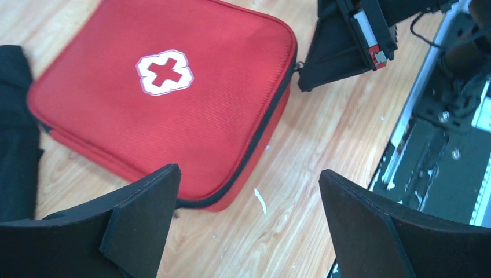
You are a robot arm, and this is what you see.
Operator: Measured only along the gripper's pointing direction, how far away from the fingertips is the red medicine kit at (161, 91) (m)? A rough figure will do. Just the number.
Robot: 0.13
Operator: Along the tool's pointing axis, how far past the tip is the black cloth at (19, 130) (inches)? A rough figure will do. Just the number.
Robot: 6
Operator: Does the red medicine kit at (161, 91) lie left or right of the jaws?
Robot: left
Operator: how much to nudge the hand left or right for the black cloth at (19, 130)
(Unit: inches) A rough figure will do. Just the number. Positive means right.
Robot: -13
